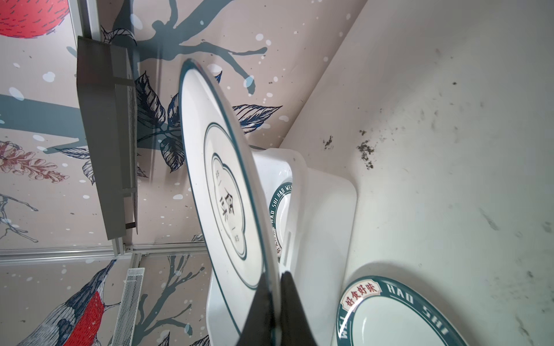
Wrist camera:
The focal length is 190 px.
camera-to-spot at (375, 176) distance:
29.7cm
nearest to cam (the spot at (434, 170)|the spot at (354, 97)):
the spot at (434, 170)
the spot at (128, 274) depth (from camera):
70.5cm
